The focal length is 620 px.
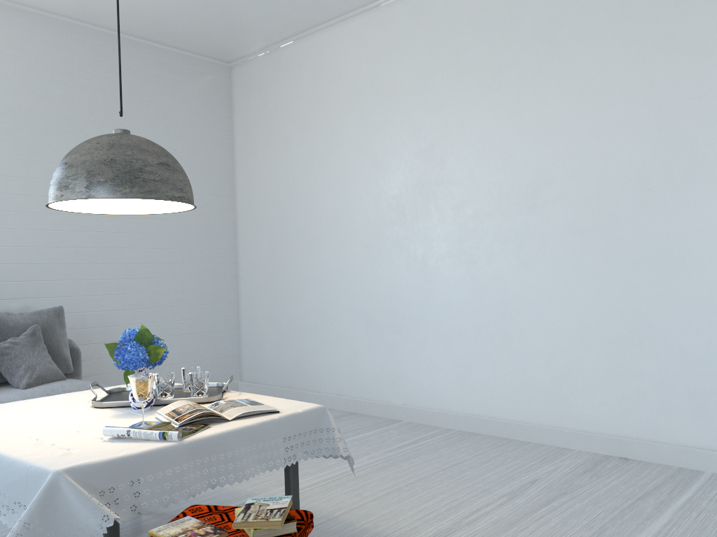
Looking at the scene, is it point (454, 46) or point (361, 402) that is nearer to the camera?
point (454, 46)

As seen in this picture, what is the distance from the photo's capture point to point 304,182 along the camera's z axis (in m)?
6.17

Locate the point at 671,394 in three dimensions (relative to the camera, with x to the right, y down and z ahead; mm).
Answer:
(1988, 732, 3948)

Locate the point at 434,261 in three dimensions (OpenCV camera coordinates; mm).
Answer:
(630, -154, 5147)

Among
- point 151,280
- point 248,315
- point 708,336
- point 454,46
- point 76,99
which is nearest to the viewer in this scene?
point 708,336

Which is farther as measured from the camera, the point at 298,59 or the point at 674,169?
the point at 298,59

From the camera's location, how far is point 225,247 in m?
6.85

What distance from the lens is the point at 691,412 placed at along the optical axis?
387 cm

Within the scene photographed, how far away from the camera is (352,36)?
18.7ft

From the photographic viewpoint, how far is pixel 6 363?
14.9 feet

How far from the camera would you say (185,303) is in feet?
21.2

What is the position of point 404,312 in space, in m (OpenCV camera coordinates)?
(0.40, 0.28, 5.37)

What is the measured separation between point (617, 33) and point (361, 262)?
2.74 meters

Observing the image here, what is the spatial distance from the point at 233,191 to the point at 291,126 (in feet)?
3.71

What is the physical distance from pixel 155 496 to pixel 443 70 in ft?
13.4

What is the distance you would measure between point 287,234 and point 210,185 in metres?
1.10

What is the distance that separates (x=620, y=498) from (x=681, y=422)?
84cm

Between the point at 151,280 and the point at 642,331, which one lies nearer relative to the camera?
the point at 642,331

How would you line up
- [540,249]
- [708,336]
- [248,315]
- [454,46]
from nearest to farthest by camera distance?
[708,336], [540,249], [454,46], [248,315]

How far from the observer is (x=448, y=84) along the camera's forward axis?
5.01m

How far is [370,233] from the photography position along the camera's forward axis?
221 inches

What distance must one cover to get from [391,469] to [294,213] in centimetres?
307

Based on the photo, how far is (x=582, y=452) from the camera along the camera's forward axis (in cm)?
429
